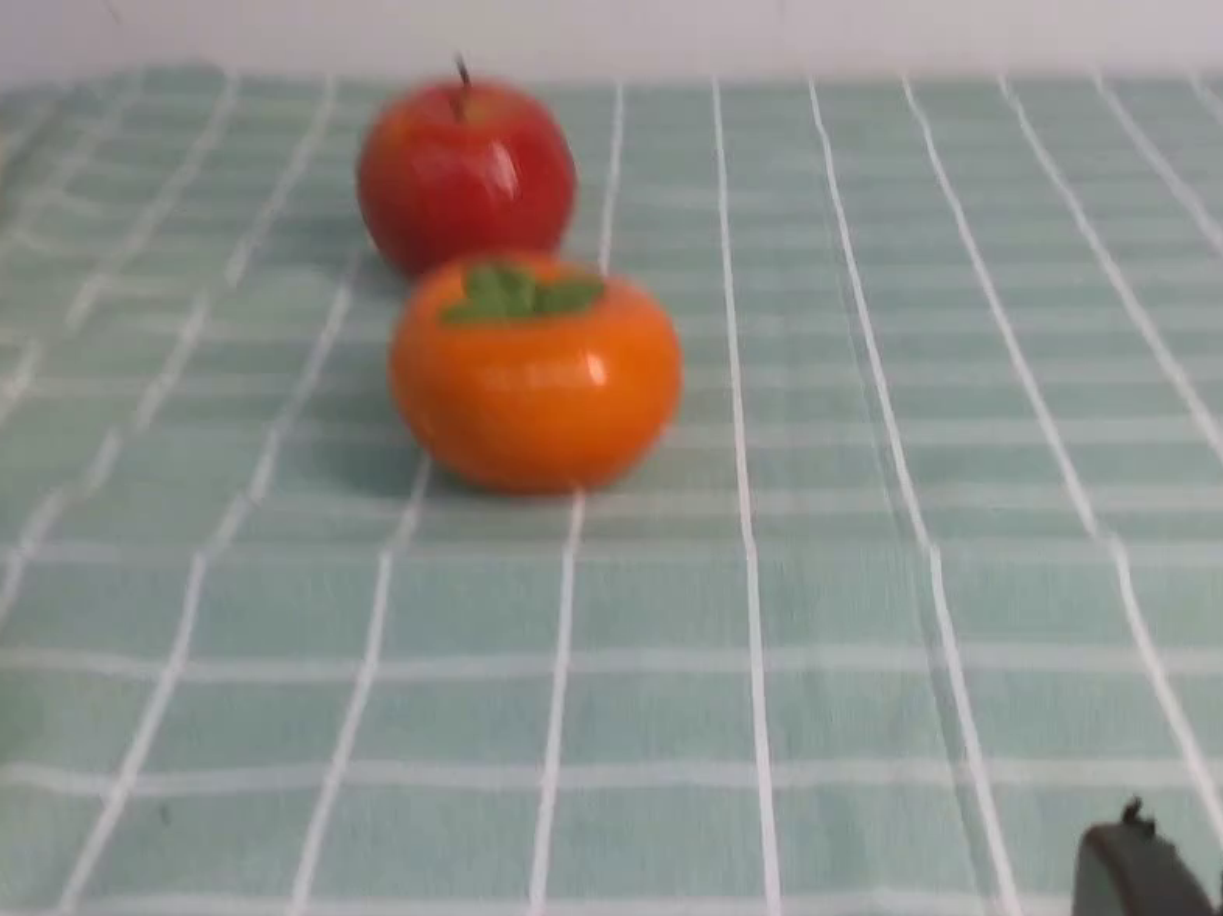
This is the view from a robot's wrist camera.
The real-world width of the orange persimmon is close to 80 mm.
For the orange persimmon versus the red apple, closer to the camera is the orange persimmon.
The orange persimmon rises 51 mm from the table.
